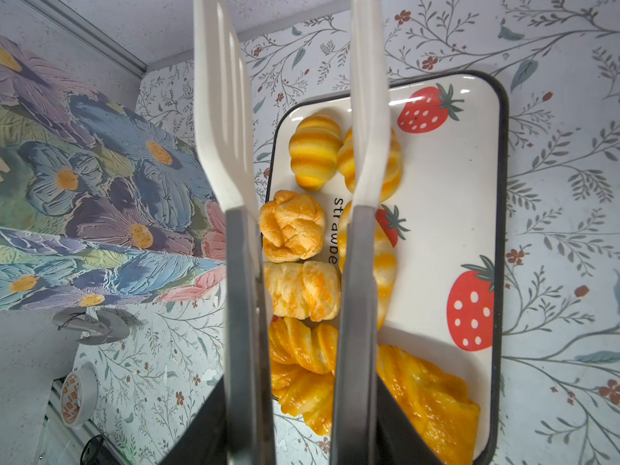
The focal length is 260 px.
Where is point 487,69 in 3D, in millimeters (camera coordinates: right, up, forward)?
(184, 159, 272)

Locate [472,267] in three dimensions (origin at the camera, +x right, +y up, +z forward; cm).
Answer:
(15.3, -3.1, 25.0)

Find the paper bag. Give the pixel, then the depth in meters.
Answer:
(73,202), 0.212 meters

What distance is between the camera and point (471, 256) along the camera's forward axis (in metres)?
0.253

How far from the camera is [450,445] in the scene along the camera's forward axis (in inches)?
8.03

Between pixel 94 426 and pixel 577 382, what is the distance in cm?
72.1

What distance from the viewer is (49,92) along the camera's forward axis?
236 millimetres

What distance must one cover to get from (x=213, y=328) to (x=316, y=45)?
425mm

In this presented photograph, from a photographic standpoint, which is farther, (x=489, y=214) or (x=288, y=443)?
(x=288, y=443)

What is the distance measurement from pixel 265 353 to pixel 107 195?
26.0cm

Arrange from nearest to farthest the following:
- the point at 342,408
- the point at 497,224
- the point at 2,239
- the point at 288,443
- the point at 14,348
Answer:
the point at 342,408, the point at 2,239, the point at 497,224, the point at 288,443, the point at 14,348

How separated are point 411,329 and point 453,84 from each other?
242mm

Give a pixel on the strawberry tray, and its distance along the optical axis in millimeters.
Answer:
[455, 181], 268 millimeters

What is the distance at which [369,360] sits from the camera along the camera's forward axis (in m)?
0.065

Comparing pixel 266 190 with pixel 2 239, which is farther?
pixel 266 190

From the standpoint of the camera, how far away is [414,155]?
29.0cm

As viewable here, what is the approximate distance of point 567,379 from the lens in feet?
0.706

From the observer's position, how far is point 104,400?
488 mm

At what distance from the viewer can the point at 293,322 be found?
291 millimetres
